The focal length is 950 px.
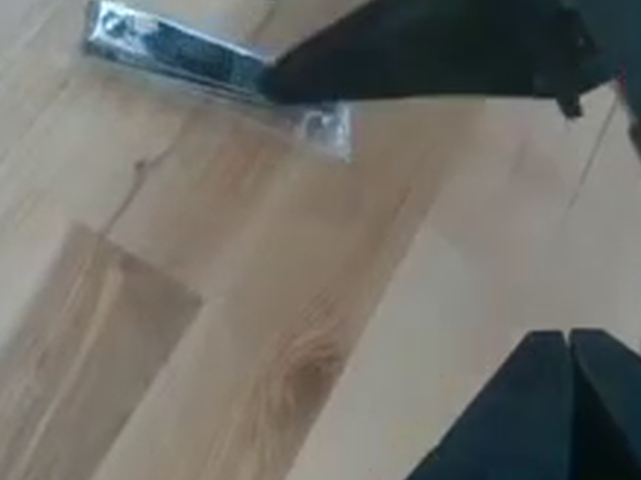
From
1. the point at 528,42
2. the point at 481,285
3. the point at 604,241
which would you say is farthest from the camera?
the point at 604,241

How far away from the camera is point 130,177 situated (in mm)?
280

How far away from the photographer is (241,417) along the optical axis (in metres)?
0.267

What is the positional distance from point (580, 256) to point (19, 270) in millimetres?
176

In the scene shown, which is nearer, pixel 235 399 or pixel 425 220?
pixel 235 399

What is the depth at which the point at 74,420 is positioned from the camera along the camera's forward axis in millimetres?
254

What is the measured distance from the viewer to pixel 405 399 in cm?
28.2

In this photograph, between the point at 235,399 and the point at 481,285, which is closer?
the point at 235,399

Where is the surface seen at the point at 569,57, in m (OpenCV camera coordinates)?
(0.059, -0.044, 0.220)

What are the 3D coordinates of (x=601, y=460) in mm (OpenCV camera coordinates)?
(25, 20, 81)

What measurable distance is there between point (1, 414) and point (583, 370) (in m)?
0.192

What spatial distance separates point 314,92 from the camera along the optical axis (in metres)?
0.247

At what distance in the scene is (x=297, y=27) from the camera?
31.5 centimetres

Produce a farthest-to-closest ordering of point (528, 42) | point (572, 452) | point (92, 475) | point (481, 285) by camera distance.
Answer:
point (481, 285)
point (92, 475)
point (528, 42)
point (572, 452)

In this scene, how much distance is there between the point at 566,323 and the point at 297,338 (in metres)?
0.092

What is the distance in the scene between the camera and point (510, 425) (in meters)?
0.078

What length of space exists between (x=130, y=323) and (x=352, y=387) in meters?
0.064

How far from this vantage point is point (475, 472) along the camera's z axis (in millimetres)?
70

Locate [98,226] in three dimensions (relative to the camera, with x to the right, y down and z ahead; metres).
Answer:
(-0.059, -0.004, 0.272)

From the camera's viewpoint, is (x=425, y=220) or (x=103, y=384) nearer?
(x=103, y=384)

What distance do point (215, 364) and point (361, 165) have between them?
79 millimetres

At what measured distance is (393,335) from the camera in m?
0.288

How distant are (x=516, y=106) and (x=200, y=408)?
153 mm
